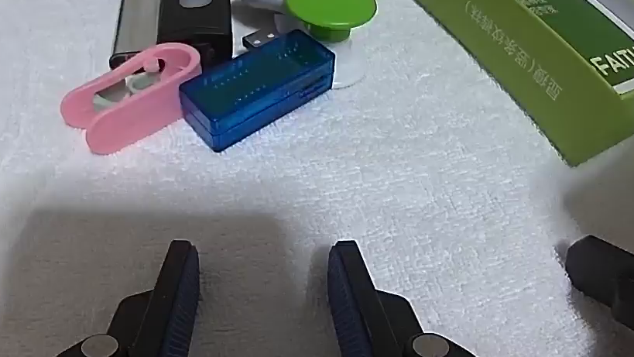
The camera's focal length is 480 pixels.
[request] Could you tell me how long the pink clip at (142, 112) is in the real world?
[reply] about 1.7 inches
